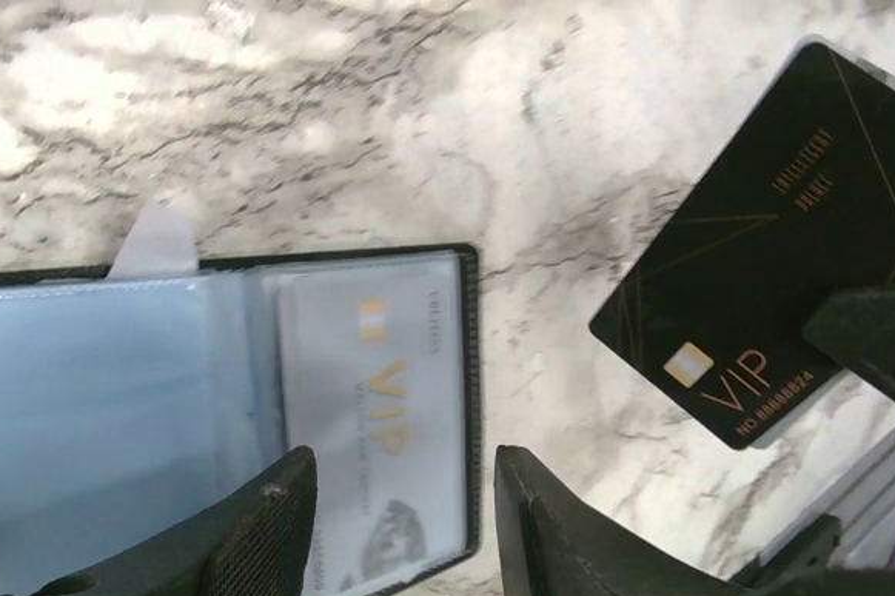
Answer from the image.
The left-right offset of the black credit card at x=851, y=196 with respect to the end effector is 0.094 m right.
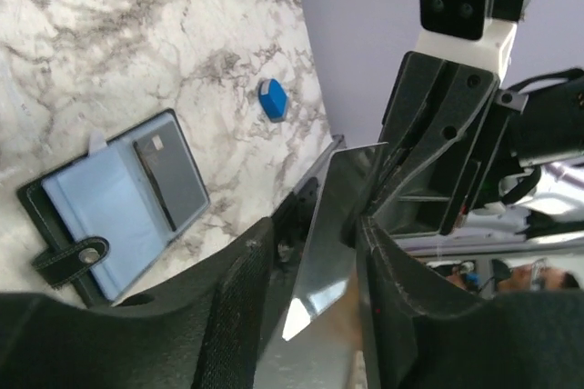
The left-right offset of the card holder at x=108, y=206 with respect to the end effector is 0.152 m left.
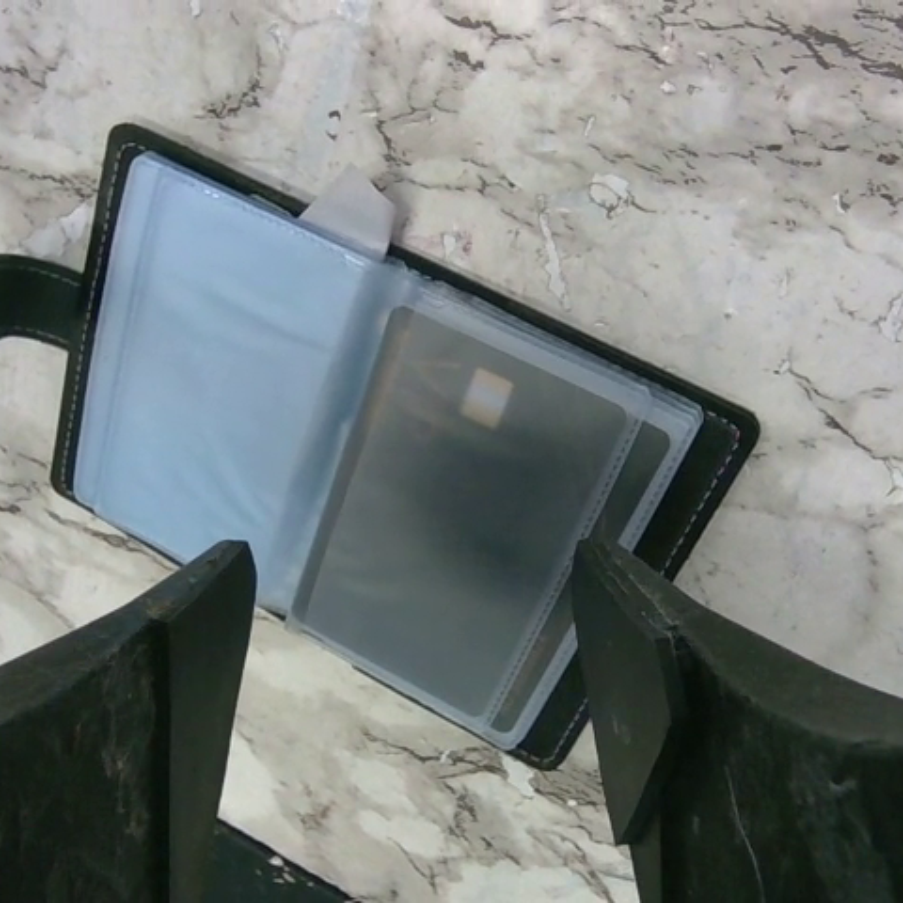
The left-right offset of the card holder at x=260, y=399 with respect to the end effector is 0.037 m left.
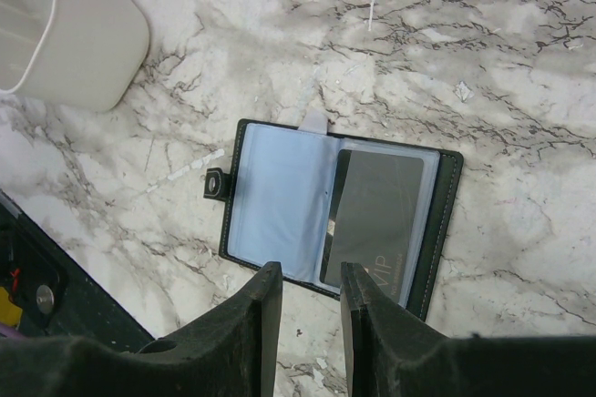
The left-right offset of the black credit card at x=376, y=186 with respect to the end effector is 0.035 m right.
